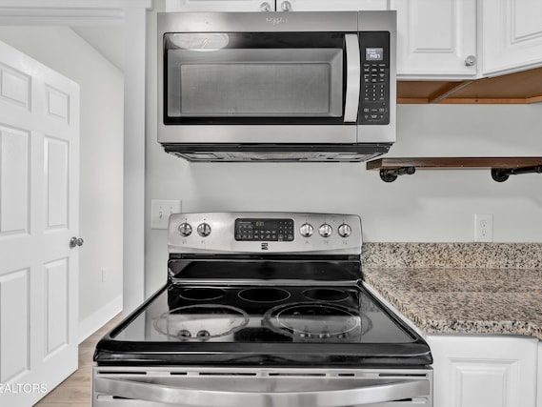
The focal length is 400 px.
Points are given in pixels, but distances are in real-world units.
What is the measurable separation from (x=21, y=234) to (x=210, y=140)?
1339 millimetres

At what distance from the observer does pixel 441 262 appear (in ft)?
5.34

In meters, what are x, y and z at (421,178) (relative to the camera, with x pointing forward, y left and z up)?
(1.66, -0.63, 0.10)

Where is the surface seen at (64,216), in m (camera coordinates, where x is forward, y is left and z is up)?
(2.37, 1.24, -0.08)

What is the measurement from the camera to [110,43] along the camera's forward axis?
3.26 m

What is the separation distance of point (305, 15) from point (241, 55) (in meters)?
0.24

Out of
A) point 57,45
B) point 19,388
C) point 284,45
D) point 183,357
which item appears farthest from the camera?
point 57,45

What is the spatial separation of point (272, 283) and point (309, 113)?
2.14ft

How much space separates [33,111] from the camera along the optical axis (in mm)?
2060

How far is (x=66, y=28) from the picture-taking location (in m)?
2.94

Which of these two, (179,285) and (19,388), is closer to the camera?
(179,285)

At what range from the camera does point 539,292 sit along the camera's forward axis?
47.4 inches

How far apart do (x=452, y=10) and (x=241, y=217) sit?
3.40ft

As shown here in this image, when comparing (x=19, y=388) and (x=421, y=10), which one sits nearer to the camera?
(x=421, y=10)

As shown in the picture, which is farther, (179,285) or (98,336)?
(98,336)

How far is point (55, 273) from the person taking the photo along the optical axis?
2269mm

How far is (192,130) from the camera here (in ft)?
4.14

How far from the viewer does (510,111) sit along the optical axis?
166cm

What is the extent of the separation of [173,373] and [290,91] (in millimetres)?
867

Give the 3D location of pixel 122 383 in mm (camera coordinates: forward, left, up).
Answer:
(870, 327, -397)

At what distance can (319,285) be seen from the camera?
4.95ft

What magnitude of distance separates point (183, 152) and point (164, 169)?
1.14 feet

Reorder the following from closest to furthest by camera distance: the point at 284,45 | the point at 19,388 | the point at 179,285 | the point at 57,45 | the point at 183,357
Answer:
the point at 183,357 → the point at 284,45 → the point at 179,285 → the point at 19,388 → the point at 57,45
